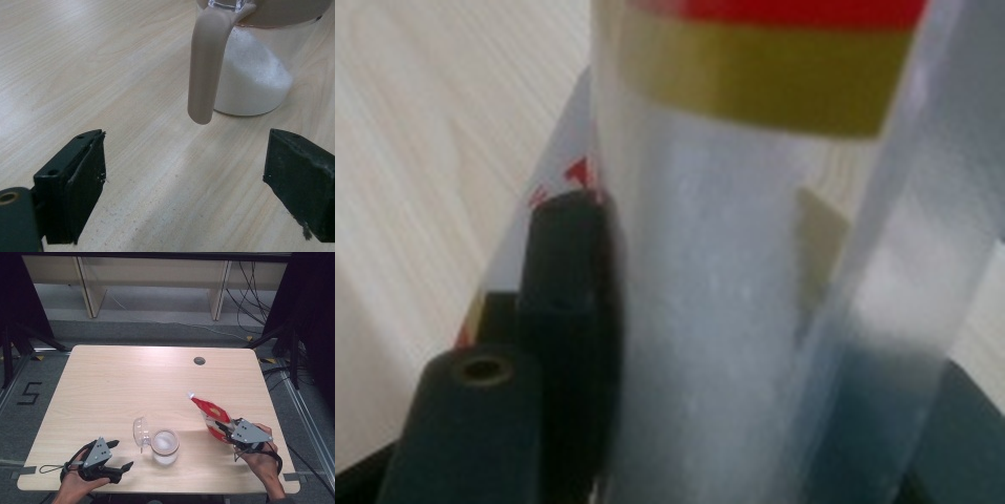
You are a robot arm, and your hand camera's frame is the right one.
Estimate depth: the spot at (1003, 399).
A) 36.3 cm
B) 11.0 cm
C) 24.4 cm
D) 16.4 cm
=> A) 36.3 cm
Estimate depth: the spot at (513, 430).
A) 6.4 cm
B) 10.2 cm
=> A) 6.4 cm
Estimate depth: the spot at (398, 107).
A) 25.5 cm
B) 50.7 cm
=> A) 25.5 cm
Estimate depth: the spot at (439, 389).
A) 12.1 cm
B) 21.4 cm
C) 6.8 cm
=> C) 6.8 cm
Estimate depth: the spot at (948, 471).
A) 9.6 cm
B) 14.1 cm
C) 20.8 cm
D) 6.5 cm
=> D) 6.5 cm
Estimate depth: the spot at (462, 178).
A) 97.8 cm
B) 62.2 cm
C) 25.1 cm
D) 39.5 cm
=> C) 25.1 cm
